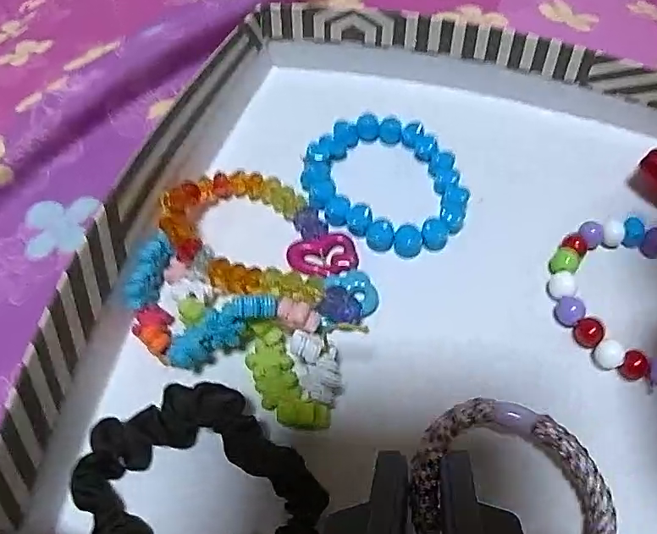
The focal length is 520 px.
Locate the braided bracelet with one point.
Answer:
(561, 468)

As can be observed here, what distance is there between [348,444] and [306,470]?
0.058ft

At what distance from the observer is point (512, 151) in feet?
0.66

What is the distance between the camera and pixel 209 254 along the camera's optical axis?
16.4 cm

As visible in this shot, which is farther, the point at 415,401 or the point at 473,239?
the point at 473,239

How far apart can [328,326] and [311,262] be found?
1.02 inches

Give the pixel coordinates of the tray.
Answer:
(485, 49)

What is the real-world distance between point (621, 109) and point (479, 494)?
0.591 feet

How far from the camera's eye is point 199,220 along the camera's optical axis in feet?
0.62

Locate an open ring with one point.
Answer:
(604,294)

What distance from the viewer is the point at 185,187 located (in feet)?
0.59

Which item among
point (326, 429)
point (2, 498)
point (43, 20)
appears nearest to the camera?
point (2, 498)

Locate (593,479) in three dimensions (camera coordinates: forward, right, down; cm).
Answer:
(12.0, 7.1, 5.7)

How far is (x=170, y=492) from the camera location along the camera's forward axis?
133 mm

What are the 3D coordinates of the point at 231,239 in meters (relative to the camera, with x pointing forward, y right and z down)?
(0.183, -0.035, -0.010)

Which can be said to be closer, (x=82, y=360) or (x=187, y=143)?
(x=82, y=360)

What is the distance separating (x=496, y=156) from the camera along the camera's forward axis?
20.0 centimetres

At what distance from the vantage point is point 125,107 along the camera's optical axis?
0.24m

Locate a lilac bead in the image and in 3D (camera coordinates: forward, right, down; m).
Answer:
(508,417), at (0.134, 0.049, 0.042)

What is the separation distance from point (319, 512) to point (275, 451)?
1.9 centimetres

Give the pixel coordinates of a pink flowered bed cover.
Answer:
(4, 45)

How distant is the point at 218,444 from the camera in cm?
13.9
